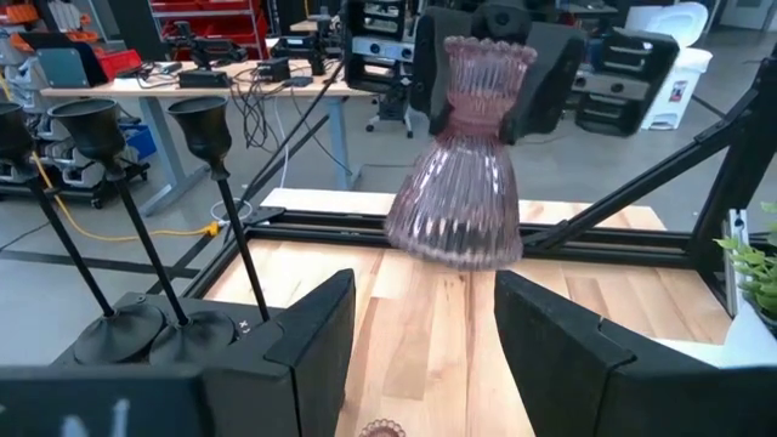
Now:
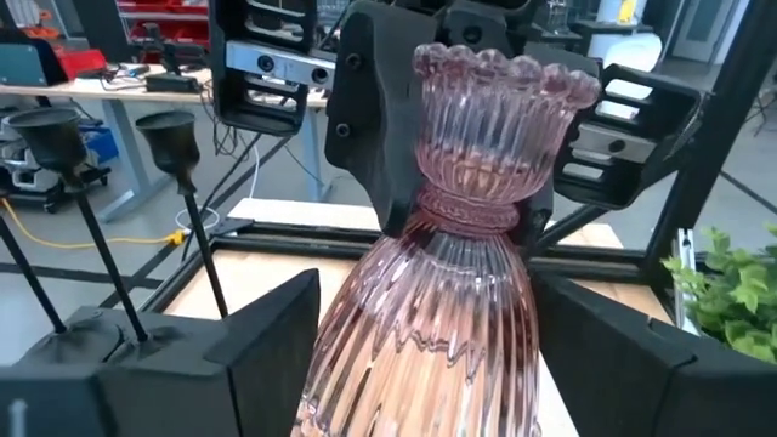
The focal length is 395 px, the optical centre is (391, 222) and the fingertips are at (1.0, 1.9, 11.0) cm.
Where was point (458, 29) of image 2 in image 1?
[492, 16]
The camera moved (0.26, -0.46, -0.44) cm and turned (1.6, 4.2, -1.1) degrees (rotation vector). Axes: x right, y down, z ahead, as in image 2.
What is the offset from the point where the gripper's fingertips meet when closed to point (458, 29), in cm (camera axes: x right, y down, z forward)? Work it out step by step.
In image 1: (492, 16)
Lens distortion: small
Without the rotation = (492, 16) rotated by (-1.6, -4.2, 1.1) degrees = (464, 35)
Shift in x = 464 - 458 = 6 px, too small to triangulate
Depth ~ 14.5 cm
Right of the camera = (x - centre x) * depth / focal length = (458 - 391) * 14.5 / 395 = 2.5 cm
Down from the camera = (y - centre y) * depth / focal length = (29 - 222) * 14.5 / 395 = -7.1 cm
From the fingertips = (right, down, depth) - fingertips = (2.5, -7.1, 14.5) - (1.0, 1.9, 11.0) = (1.5, -9.0, 3.5) cm
Would closing now pinch that exact spot? no
